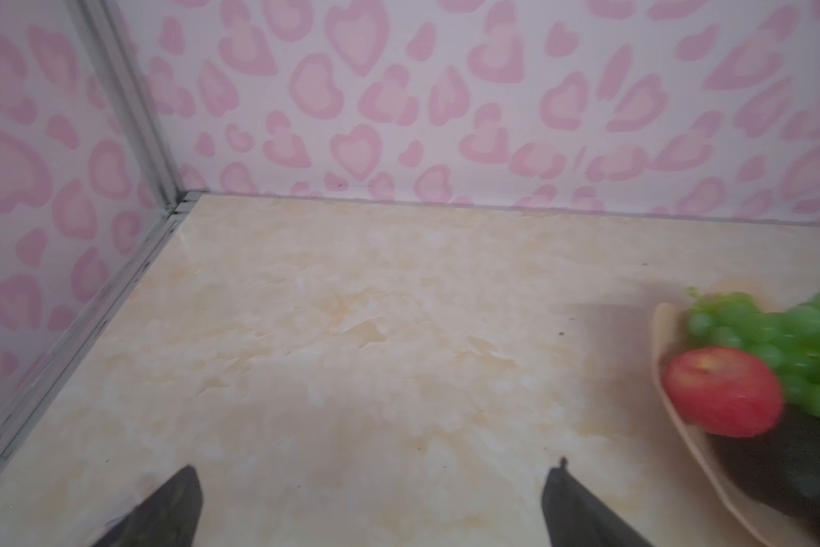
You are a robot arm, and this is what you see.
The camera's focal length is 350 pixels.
The axial distance from the jaws to the small round red-yellow fruit seen at (723, 389) is 0.109 m.
To center on the small round red-yellow fruit seen at (723, 389), the arm must translate right.
